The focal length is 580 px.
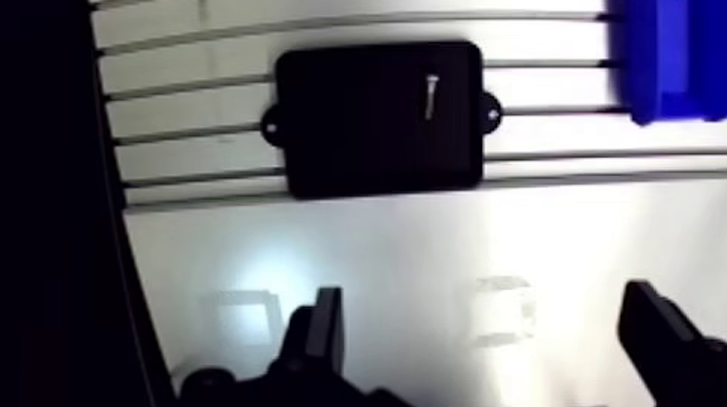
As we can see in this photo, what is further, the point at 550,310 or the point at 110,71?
the point at 550,310

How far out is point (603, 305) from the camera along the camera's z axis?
65.4 centimetres

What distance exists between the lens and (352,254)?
2.063 feet

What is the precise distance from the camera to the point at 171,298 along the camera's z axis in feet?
2.13

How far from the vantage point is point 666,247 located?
0.62 meters

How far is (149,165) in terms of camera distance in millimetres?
598

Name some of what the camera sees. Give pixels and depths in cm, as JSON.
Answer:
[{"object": "bolt", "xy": [431, 90], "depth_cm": 55.5}, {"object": "bin", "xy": [679, 35], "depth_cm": 53.6}, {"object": "tray", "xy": [349, 146], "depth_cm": 57.7}]

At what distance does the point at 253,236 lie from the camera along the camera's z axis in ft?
2.03

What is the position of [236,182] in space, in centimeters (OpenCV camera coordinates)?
(-13.5, -2.3, 60.7)

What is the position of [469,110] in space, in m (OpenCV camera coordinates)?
(0.105, -0.093, 0.564)

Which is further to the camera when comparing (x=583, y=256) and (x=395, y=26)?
(x=583, y=256)

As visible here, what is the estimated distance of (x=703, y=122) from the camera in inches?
22.61

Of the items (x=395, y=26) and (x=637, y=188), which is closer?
(x=395, y=26)

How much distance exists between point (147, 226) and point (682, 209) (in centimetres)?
61.5

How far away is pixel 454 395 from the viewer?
70.5 cm

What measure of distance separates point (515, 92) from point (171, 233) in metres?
0.40

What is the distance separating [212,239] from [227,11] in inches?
9.67

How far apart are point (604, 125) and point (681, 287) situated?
0.815 feet
